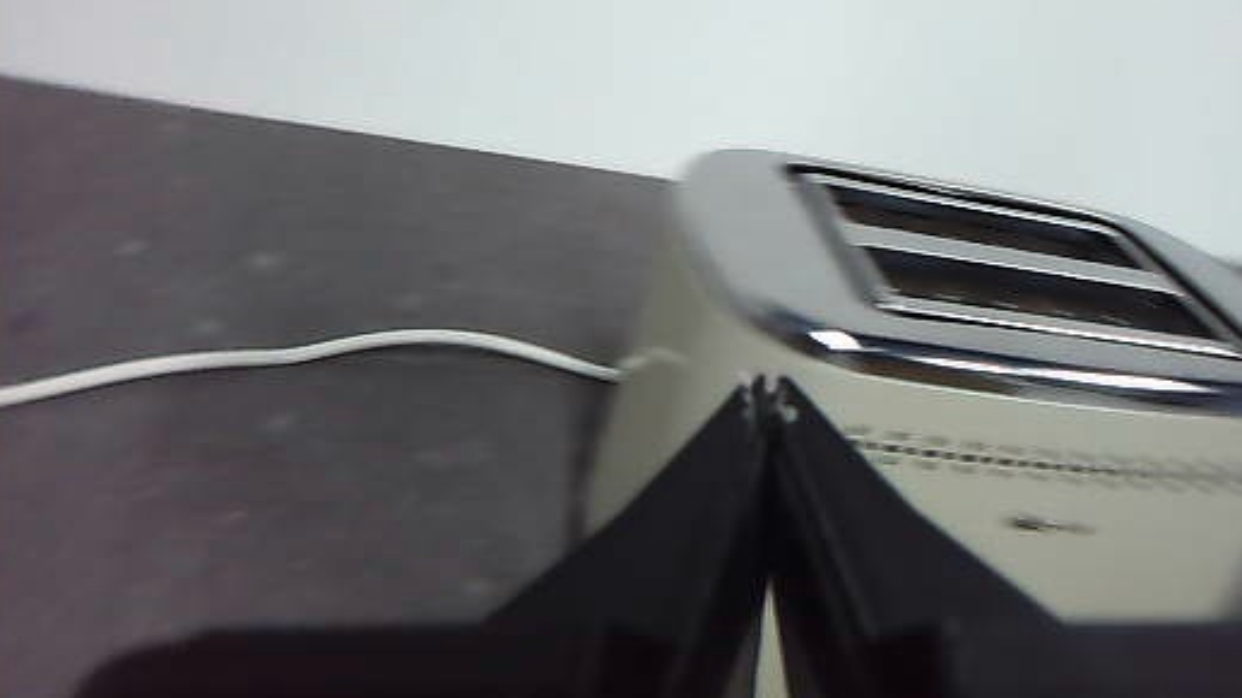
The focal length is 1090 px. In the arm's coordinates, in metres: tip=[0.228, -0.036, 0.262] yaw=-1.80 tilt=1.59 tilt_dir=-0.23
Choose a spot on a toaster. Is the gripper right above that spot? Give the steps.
Toaster: at (990, 386)
Spot straight below the gripper: below the picture
Error right in the picture ≈ 0.091 m
Error up in the picture ≈ 0.173 m
Picture right, in the arm's axes = (cos(yaw), sin(yaw)) = (cos(-1.80), sin(-1.80)) = (-0.227, -0.974)
Picture up, in the arm's axes = (-sin(yaw), cos(yaw)) = (0.974, -0.227)
Move = error right * picture right + error up * picture up = 0.091 * (-0.227, -0.974) + 0.173 * (0.974, -0.227) = (0.148, -0.128) m
Target = tip + move = (0.228, -0.036) + (0.148, -0.128) = (0.376, -0.164) m
Distance to move = sqrt(0.148^2 + (-0.128)^2) = 0.196 m
Lined up (within 0.02 m)? 0.196 >= 0.02, so no
